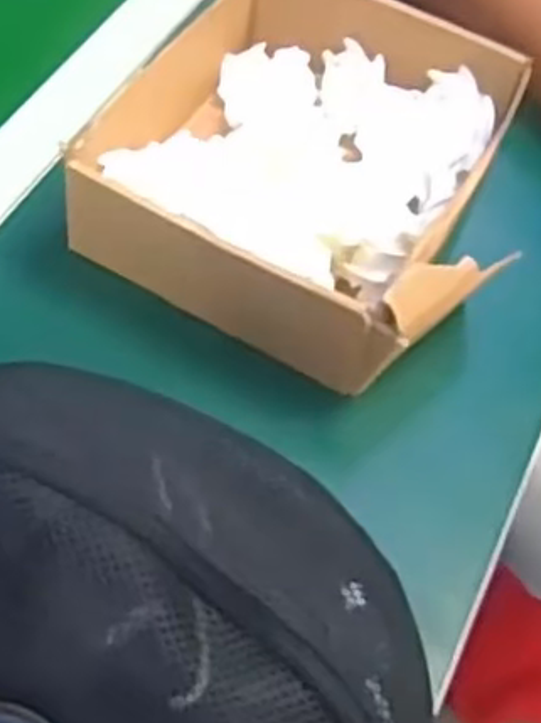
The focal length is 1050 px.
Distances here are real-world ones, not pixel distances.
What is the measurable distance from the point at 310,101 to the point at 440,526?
264mm

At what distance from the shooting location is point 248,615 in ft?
1.28

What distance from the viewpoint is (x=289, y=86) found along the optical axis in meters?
0.62

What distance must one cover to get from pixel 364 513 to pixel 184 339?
12.9 centimetres

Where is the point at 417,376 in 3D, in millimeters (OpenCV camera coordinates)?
(73, 7, 549)

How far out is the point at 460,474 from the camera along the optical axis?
0.51 m

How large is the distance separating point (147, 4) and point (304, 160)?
182mm

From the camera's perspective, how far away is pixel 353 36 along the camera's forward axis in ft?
2.04

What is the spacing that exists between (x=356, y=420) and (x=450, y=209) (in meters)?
0.11

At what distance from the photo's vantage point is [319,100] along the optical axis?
0.62m

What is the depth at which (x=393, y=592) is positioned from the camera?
1.524ft

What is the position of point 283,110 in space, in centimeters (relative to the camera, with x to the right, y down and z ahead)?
(0.7, -14.9, 61.6)

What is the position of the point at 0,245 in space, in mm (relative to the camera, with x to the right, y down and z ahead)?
(-144, -62, 545)

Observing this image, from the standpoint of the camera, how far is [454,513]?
0.50 meters

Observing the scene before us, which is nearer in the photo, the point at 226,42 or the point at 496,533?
the point at 496,533

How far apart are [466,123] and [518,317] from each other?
112mm

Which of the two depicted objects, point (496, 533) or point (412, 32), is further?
point (412, 32)

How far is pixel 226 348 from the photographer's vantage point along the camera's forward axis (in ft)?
1.78

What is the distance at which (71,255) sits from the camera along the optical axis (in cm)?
55.0

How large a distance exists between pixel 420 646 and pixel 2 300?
0.26 m

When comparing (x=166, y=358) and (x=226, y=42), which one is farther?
(x=226, y=42)
